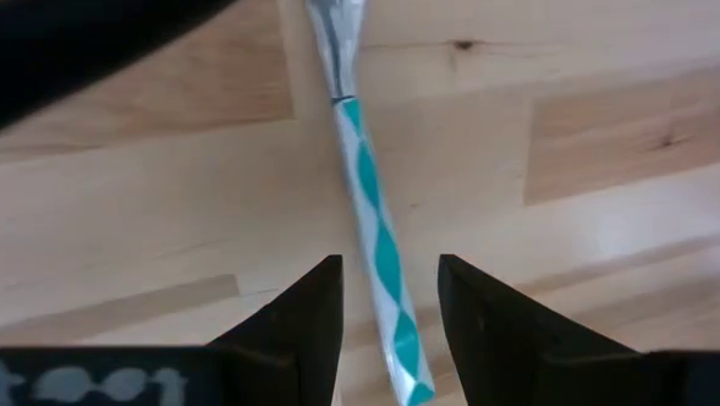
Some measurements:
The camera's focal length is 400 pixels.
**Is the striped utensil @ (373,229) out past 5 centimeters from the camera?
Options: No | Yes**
Yes

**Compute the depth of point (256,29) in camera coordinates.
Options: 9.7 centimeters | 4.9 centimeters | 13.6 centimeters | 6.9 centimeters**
9.7 centimeters

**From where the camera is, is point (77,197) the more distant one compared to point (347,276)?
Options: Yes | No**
No

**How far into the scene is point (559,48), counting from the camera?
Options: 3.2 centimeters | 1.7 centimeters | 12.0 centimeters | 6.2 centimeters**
12.0 centimeters

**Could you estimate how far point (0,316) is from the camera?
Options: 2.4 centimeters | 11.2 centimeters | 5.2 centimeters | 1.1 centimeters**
11.2 centimeters

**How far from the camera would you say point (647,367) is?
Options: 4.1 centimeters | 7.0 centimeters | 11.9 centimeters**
4.1 centimeters

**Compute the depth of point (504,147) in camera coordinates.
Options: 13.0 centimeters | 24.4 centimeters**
13.0 centimeters

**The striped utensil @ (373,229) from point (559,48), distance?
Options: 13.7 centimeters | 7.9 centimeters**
7.9 centimeters

